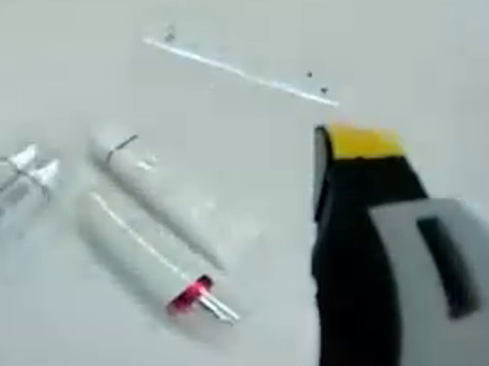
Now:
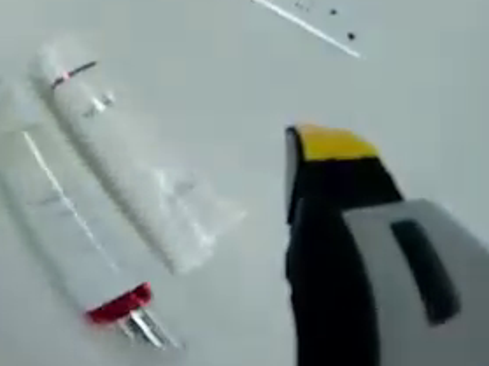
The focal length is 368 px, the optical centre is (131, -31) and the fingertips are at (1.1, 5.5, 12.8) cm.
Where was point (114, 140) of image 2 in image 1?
[162, 189]
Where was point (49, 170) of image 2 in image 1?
[115, 215]
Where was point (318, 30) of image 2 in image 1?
[299, 91]
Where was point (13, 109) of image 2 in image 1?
[79, 177]
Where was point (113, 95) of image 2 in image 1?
[155, 158]
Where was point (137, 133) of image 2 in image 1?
[177, 181]
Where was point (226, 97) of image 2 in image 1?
[238, 149]
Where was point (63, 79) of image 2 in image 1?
[114, 152]
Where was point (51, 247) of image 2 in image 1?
[128, 267]
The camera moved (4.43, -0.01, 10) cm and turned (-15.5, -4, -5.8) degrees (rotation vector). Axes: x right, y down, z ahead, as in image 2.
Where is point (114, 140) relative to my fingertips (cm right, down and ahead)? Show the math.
Same point in image 1: (162, 189)
Lens distortion: too large to triangulate
Depth by eye ≈ 22.9 cm
Right of the camera ≈ -1.2 cm
Down from the camera ≈ 11.6 cm
From the fingertips = (right, down, depth) − fingertips = (-1.2, 11.6, 22.9) − (1.1, 5.5, 12.8) = (-2.3, 6.1, 10.1) cm
Is that point where the fingertips would close? no
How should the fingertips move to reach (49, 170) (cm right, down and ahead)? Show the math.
Same point in image 1: (115, 215)
Lens distortion: too large to triangulate
Depth by eye ≈ 21.7 cm
Right of the camera ≈ -5.5 cm
Down from the camera ≈ 13.6 cm
From the fingertips = (right, down, depth) − fingertips = (-5.5, 13.6, 21.7) − (1.1, 5.5, 12.8) = (-6.6, 8.1, 8.9) cm
Is that point where the fingertips would close? no
